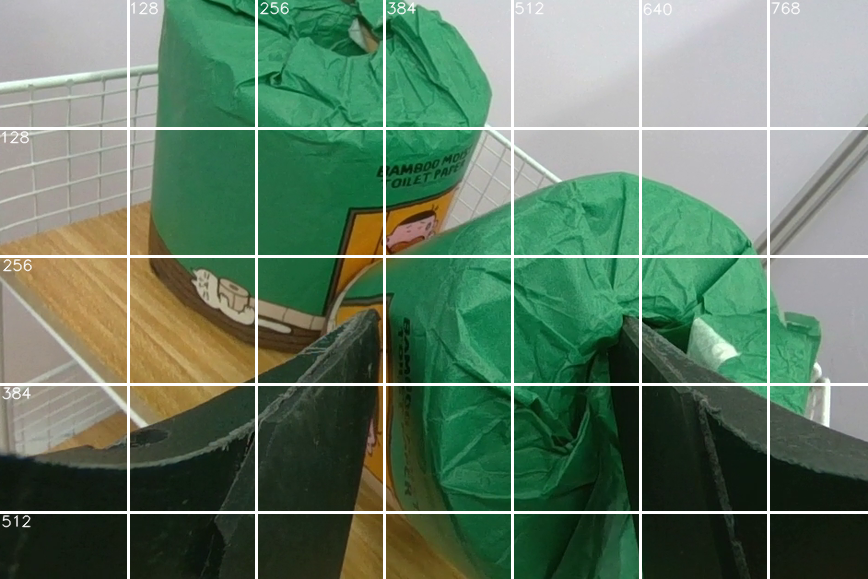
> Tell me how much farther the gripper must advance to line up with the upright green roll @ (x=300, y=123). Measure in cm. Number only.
6.1
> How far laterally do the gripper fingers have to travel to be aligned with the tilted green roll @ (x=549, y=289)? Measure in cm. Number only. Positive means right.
+1.3
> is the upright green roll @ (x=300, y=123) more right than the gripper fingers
no
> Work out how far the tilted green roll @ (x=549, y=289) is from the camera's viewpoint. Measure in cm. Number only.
13.5
